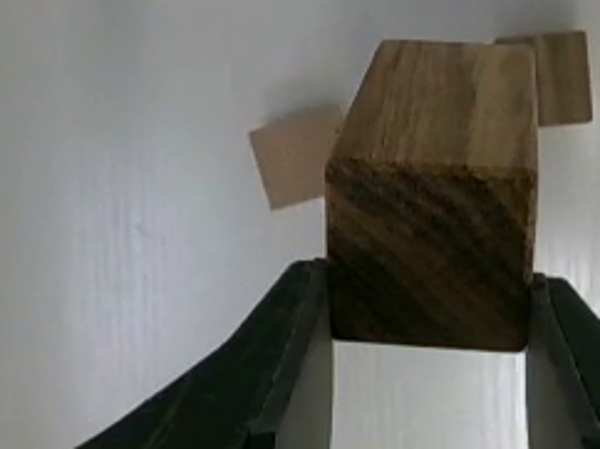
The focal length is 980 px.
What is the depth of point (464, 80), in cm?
16.4
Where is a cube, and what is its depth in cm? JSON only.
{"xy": [293, 145], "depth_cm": 35.0}
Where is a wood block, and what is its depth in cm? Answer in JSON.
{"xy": [432, 174], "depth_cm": 13.2}
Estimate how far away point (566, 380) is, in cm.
9.7
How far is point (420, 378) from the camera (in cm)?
38.3
